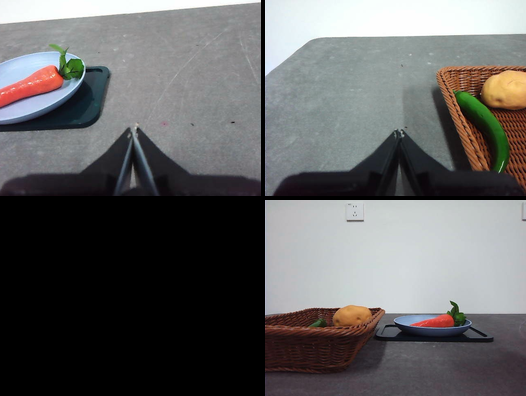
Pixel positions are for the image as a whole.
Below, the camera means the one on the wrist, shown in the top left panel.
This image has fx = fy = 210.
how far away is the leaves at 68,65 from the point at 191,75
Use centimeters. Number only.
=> 21.4
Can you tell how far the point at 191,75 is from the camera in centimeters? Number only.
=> 37.6
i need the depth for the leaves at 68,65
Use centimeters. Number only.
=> 35.8
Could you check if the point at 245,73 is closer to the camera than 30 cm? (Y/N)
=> N
